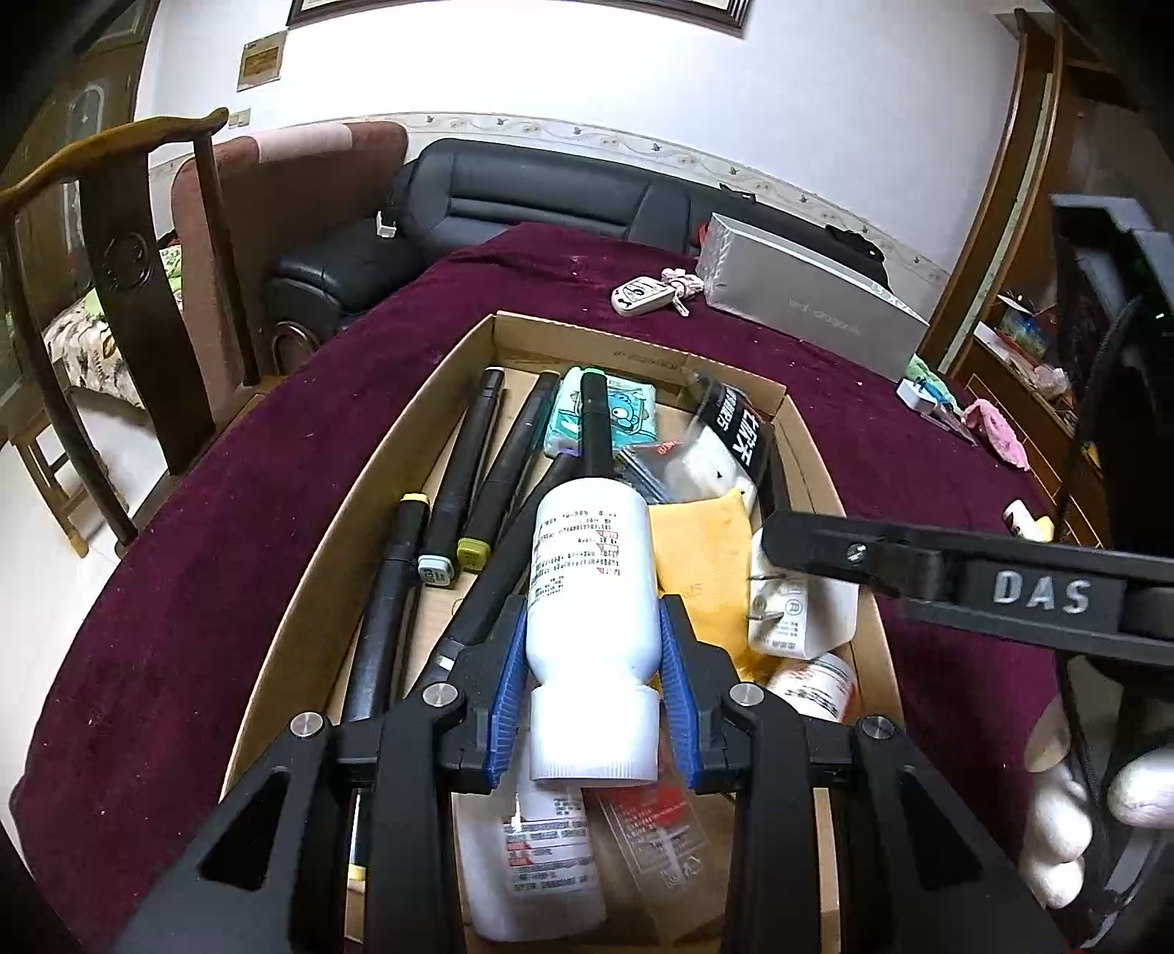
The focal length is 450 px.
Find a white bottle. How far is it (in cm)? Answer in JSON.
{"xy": [593, 627], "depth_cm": 9.6}
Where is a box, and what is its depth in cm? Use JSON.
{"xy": [760, 276], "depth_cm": 43.0}
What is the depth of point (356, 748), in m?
0.063
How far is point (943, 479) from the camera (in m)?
0.342
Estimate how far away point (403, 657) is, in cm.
13.8
